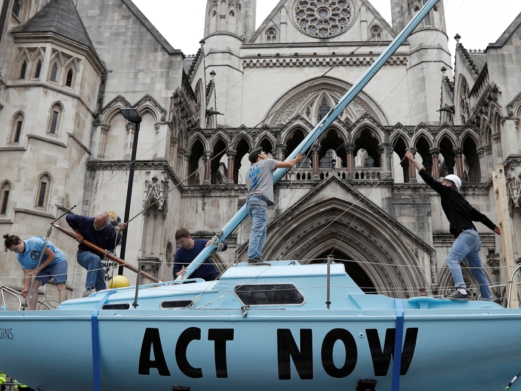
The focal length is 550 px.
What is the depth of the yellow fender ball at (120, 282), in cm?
957.8
